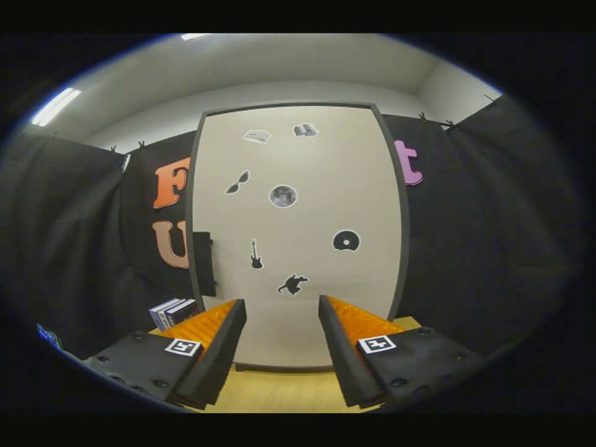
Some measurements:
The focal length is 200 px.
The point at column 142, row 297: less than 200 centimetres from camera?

yes

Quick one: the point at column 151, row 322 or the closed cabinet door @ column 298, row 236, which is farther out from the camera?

point at column 151, row 322

